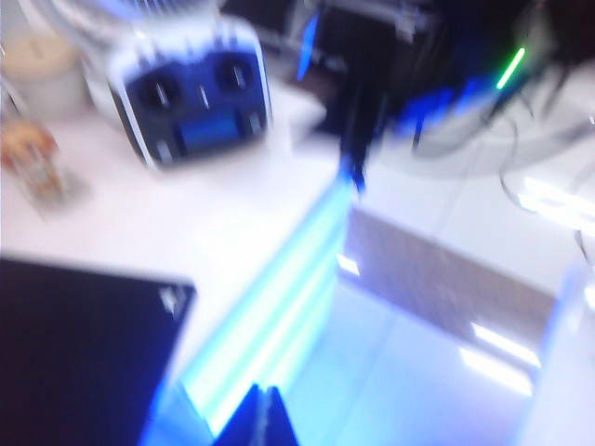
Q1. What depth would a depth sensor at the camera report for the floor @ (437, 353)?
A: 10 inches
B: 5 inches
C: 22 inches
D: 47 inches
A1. D: 47 inches

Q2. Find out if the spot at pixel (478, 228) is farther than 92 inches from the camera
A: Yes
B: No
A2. B: No

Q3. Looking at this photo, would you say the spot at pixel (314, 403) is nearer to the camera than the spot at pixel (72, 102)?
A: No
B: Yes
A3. A: No

